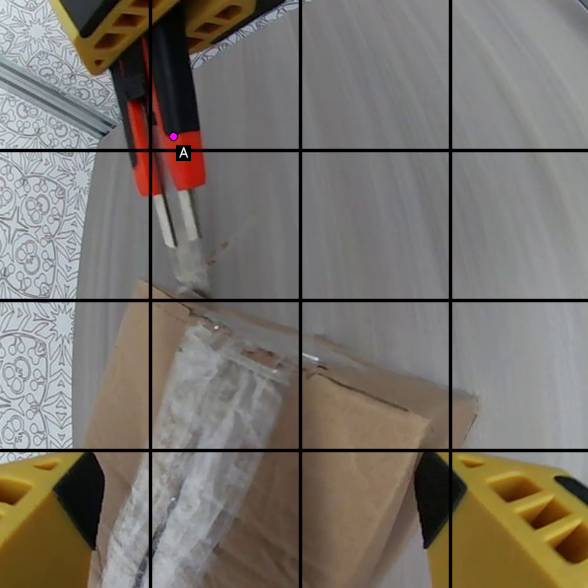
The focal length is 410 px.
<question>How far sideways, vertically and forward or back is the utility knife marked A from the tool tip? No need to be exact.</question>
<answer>Left by 3 cm, up by 7 cm, forward by 8 cm.</answer>
